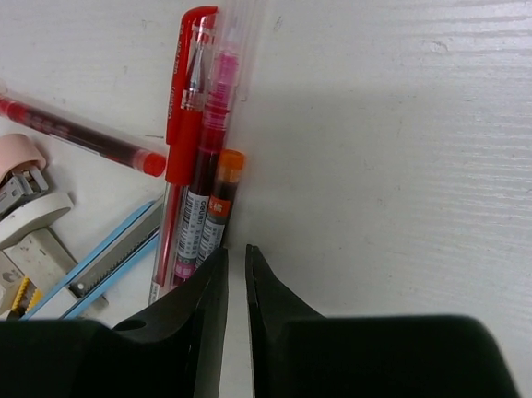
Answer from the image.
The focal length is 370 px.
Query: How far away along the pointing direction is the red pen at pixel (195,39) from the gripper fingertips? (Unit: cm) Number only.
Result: 4.8
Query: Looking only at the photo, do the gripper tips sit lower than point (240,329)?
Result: no
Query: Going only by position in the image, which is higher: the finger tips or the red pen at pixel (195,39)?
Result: the red pen at pixel (195,39)
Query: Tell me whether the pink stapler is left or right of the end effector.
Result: left
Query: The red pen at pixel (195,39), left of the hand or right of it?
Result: left
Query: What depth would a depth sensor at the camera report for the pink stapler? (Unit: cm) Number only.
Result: 17.2
